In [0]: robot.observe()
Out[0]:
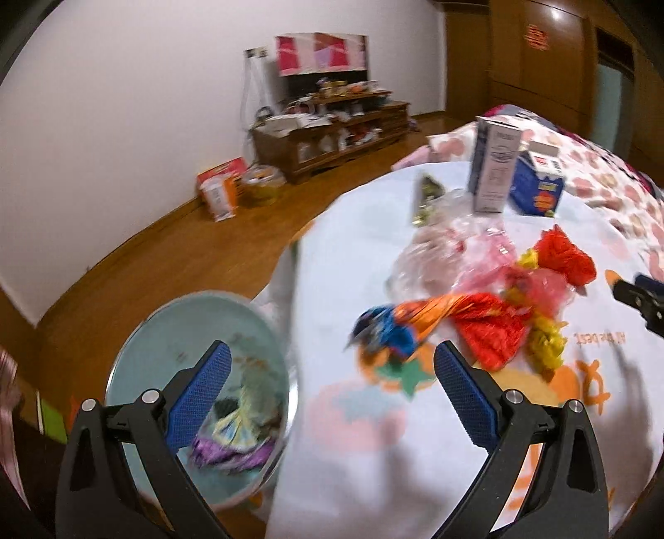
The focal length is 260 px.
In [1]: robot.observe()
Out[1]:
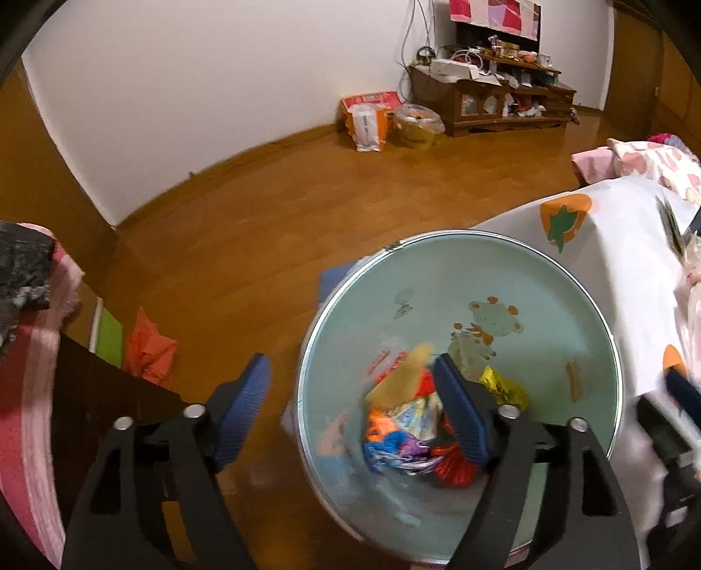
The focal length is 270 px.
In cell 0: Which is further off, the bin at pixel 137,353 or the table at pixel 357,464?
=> the bin
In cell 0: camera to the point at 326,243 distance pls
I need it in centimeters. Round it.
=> 28 cm
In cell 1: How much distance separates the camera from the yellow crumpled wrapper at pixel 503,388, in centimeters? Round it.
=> 22 cm
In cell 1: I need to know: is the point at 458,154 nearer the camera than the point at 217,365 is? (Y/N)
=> N
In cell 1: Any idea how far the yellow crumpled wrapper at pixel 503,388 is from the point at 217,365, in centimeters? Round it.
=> 86 cm
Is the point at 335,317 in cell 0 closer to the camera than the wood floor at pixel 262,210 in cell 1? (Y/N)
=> Y
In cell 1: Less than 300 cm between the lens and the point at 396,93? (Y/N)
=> Y
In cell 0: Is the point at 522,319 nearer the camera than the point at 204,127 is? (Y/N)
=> Y
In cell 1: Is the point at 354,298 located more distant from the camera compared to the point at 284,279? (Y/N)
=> N
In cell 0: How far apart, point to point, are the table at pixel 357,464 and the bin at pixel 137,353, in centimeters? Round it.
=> 26 cm
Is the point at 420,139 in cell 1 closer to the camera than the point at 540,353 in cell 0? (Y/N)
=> N
